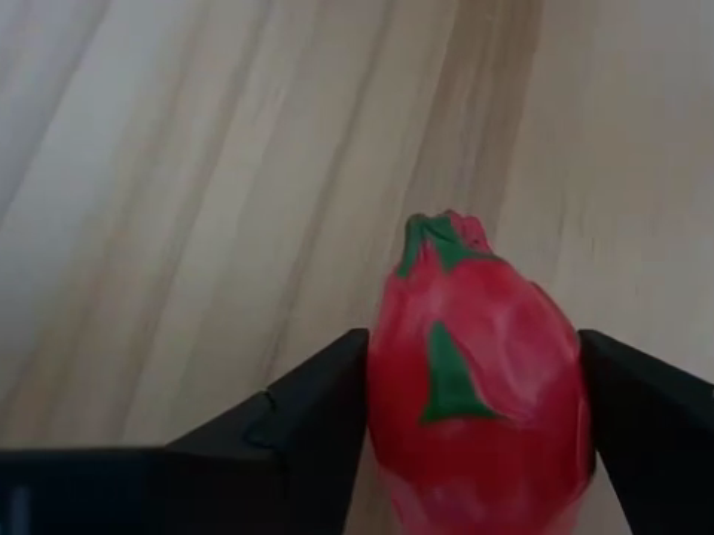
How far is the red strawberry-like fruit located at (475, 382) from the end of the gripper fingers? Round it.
About 3 cm.
